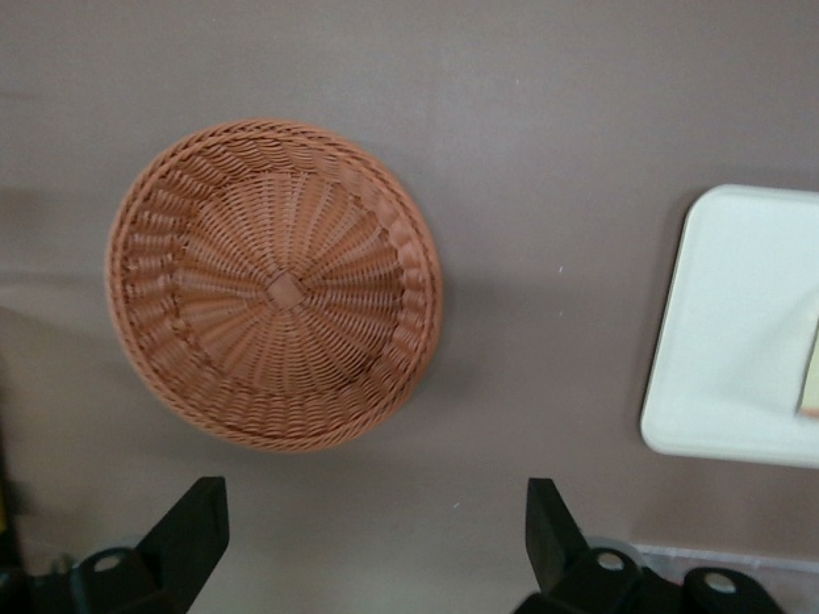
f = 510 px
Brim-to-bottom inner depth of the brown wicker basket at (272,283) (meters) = 0.045
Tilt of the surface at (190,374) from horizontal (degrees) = 61
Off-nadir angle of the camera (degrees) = 14
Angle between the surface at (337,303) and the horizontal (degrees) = 1
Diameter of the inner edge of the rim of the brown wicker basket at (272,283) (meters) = 0.273
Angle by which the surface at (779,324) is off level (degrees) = 0
